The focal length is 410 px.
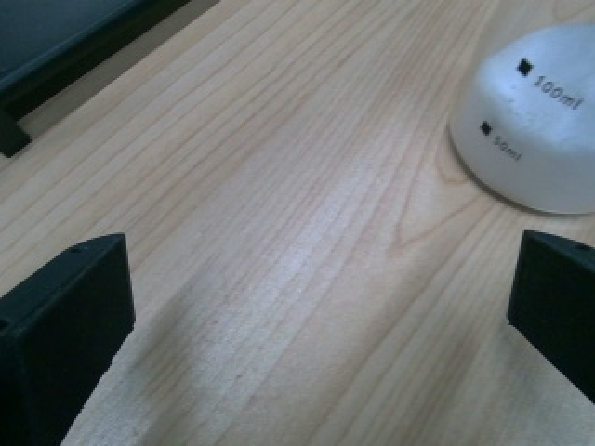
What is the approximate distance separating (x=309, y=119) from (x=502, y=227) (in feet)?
0.118

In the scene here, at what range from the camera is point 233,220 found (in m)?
0.062

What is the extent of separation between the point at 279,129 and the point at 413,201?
26 millimetres

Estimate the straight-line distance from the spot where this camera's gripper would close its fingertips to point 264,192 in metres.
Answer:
0.051

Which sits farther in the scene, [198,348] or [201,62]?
[201,62]

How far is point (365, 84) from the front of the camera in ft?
0.250

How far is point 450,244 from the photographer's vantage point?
0.062m

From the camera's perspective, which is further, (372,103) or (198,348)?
(372,103)

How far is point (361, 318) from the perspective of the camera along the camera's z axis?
5.6 cm

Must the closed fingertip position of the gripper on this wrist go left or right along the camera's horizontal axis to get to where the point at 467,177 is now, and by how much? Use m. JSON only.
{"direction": "right", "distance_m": 0.024}

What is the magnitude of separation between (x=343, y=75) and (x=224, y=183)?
0.032 m

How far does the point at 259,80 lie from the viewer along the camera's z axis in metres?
0.076

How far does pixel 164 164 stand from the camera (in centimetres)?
6.6

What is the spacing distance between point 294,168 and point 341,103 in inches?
0.66

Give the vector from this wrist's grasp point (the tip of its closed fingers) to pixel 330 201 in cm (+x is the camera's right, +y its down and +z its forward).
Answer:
(0.1, -1.1, -4.9)

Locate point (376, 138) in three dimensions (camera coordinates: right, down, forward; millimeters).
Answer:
(14, -15, 71)

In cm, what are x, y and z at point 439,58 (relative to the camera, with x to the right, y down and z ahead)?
(2.8, -3.2, 8.0)

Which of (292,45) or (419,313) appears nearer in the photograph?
(419,313)

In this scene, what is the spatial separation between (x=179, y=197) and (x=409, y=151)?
39mm

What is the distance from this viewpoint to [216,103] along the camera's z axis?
0.073 m

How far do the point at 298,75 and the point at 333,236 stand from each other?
0.112 feet

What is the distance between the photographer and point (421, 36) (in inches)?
3.27

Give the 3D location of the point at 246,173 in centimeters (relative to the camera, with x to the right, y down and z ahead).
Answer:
(-0.9, -0.8, 6.6)

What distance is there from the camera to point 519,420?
0.051 metres
